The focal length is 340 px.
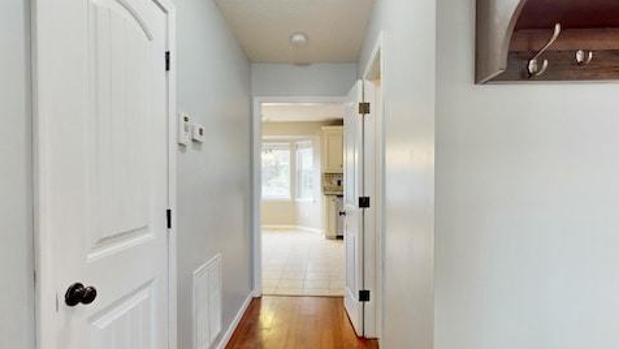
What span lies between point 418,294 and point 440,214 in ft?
1.20

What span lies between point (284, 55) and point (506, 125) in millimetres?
2668

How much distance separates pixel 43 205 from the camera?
0.90 meters

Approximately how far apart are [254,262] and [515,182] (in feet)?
9.61

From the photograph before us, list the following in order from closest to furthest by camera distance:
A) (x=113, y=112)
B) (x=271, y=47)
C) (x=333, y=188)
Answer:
(x=113, y=112) → (x=271, y=47) → (x=333, y=188)

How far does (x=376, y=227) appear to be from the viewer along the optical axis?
2668 mm

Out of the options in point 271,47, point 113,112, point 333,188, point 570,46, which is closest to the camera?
point 570,46

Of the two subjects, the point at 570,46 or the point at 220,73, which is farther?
the point at 220,73

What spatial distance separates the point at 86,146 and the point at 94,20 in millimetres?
416

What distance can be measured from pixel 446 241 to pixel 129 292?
3.81 feet

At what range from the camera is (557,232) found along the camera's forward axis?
3.39 ft

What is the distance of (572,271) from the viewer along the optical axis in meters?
1.03

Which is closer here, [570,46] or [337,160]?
[570,46]

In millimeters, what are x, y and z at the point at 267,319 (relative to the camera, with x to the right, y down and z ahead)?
(-374, 1287, 3003)

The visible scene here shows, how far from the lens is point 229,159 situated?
2746 millimetres

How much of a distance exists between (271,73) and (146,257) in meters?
2.61

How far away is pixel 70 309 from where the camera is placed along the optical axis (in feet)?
3.23

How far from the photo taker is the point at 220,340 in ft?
7.90

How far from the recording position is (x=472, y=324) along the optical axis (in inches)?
40.8

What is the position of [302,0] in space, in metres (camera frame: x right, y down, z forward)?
(-0.05, -1.18, 2.34)

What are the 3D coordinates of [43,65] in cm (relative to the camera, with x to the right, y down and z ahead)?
(-70, -29, 90)

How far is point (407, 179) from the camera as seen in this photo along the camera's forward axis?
56.0 inches
